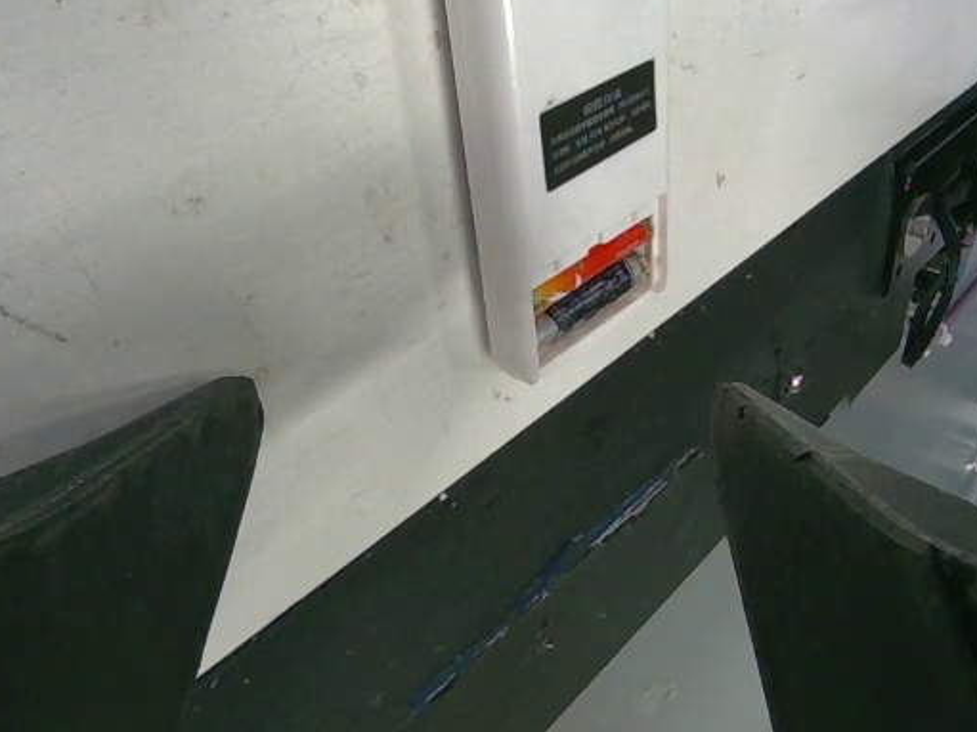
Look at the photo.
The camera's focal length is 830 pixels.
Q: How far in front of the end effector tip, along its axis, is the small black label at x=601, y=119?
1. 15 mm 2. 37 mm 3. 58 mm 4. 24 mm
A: 3
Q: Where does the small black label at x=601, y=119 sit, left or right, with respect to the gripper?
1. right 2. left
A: 1
